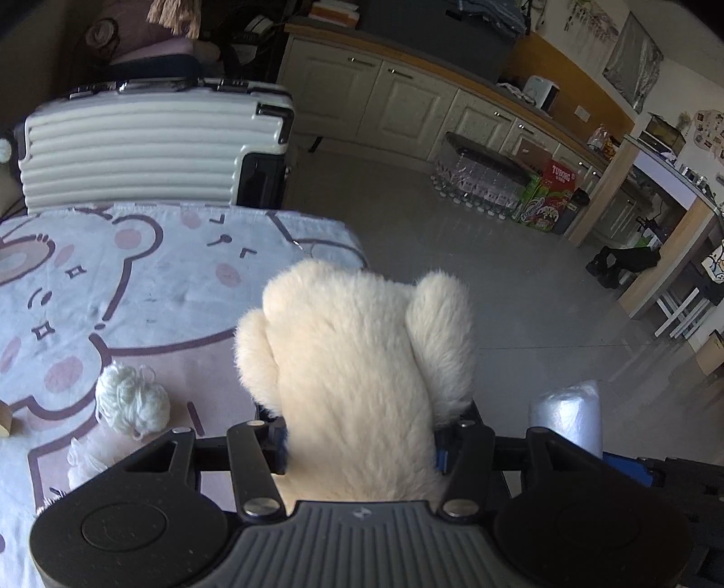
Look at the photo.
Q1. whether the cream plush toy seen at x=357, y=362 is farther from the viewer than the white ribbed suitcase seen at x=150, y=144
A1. no

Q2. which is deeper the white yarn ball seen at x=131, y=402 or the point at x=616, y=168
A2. point at x=616, y=168

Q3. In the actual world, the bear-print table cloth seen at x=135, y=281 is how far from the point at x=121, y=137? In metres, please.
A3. 0.23

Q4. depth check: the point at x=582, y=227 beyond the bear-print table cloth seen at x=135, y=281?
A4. yes

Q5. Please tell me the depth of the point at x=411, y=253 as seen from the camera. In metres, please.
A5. 0.90

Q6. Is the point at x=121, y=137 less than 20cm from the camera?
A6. no

